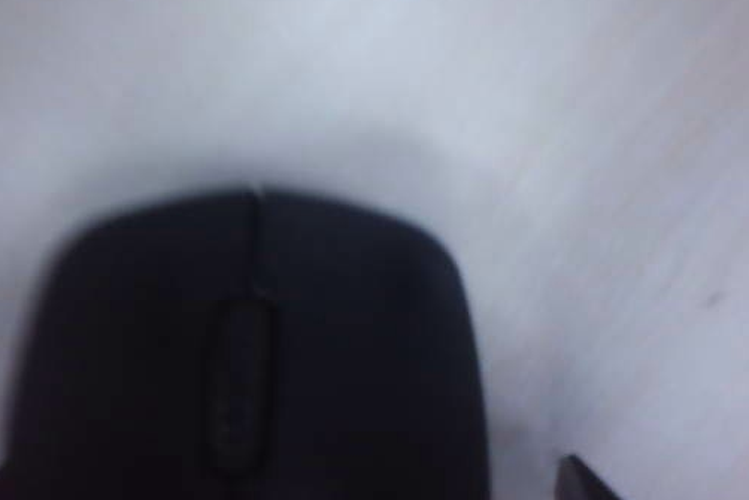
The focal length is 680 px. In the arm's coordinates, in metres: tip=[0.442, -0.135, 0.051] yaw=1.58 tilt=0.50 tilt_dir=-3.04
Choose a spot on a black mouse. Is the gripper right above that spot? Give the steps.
Black mouse: at (260, 372)
Where the gripper would land: (295, 465)
Error right in the picture ≈ -0.005 m
Error up in the picture ≈ 0.014 m
Picture right, in the arm's axes = (cos(yaw), sin(yaw)) = (cos(1.58), sin(1.58)) = (-0.009, 1.000)
Picture up, in the arm's axes = (-sin(yaw), cos(yaw)) = (-1.000, -0.009)
Move = error right × picture right + error up × picture up = -0.005 × (-0.009, 1.000) + 0.014 × (-1.000, -0.009) = (-0.014, -0.005) m
New position = tip + move = (0.442, -0.135) + (-0.014, -0.005) = (0.428, -0.140) m
Distance to move = √((-0.014)² + (-0.005)²) = 0.015 m
Lined up (within 0.02 m)? 0.015 < 0.02, so yes
